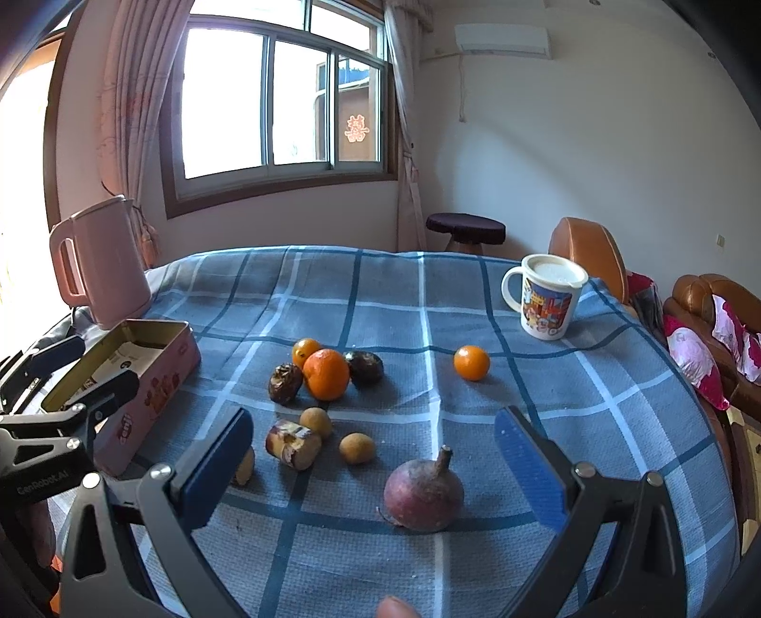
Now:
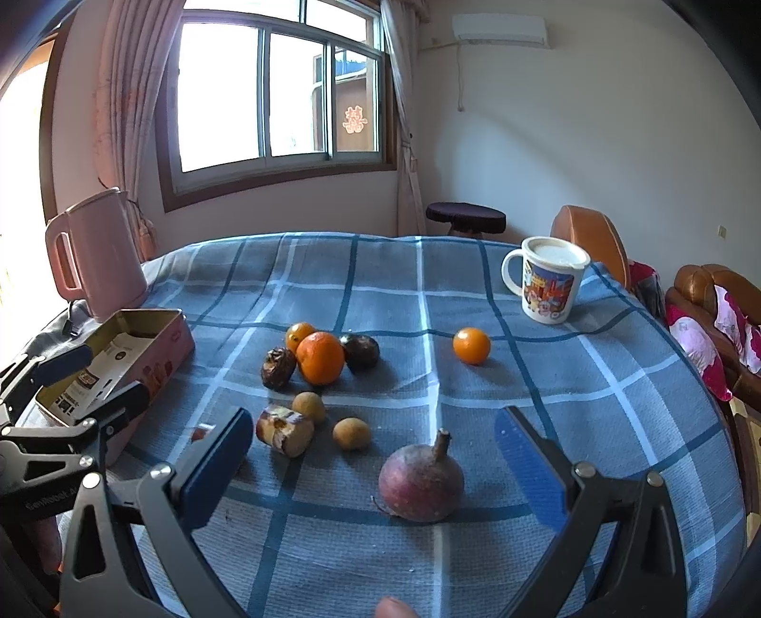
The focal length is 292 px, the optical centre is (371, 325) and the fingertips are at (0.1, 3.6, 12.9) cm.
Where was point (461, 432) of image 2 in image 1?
[461, 447]
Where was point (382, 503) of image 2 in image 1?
[387, 513]
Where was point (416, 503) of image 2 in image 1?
[419, 514]
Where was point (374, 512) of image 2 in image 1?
[379, 522]
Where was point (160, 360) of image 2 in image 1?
[168, 372]
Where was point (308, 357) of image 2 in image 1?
[315, 373]
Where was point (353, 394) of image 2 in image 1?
[358, 410]
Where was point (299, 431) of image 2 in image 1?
[308, 446]
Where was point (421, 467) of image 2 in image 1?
[424, 481]
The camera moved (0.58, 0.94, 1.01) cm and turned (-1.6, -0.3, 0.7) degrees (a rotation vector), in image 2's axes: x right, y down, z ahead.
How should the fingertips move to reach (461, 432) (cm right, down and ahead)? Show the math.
Same point in image 1: (461, 447)
Lens distortion: too large to triangulate
Depth by eye: about 21.2 cm
Right of the camera: about 7.1 cm
Down from the camera: about 8.5 cm
From the fingertips = (right, down, depth) - fingertips = (7.1, 8.5, 21.2) - (0.1, 3.6, 12.9) = (7.0, 4.9, 8.3) cm
Is that point where the fingertips would close? no
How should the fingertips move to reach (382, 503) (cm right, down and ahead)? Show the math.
Same point in image 1: (387, 513)
Lens distortion: too large to triangulate
Depth by eye: about 16.7 cm
Right of the camera: about 0.7 cm
Down from the camera: about 11.8 cm
From the fingertips = (right, down, depth) - fingertips = (0.7, 11.8, 16.7) - (0.1, 3.6, 12.9) = (0.6, 8.2, 3.8) cm
Is that point where the fingertips would close? no
